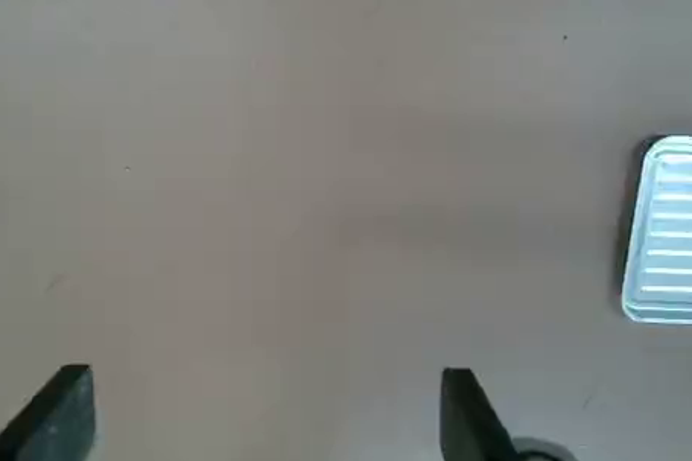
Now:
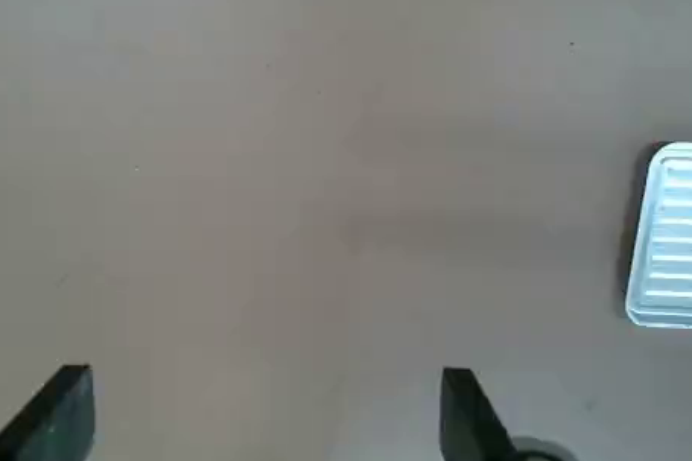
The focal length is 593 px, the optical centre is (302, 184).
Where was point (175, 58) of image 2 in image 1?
[165, 57]
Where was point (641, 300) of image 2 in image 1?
[637, 296]
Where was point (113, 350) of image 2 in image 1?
[107, 352]
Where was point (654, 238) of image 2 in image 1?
[650, 232]
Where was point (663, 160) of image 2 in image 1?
[658, 154]
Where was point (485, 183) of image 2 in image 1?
[479, 179]
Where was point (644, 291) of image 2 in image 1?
[640, 286]
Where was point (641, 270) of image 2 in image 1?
[636, 265]
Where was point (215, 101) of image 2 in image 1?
[205, 100]
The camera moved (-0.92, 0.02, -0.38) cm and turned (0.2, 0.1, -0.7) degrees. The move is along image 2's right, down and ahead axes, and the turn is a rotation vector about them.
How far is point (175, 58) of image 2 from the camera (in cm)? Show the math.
In image 1: (165, 57)
Lens distortion: small
Corrected for the turn = (165, 57) rotated by (-0.2, -0.1, 0.7) degrees = (166, 57)
Parallax in x = 166 - 175 = -9 px, too small to triangulate
Depth ≈ 58.0 cm
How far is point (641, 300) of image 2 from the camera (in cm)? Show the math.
In image 1: (637, 296)
Lens distortion: small
Corrected for the turn = (637, 296) rotated by (-0.2, -0.1, 0.7) degrees = (634, 302)
Parallax in x = 634 - 641 = -7 px, too small to triangulate
Depth ≈ 62.5 cm
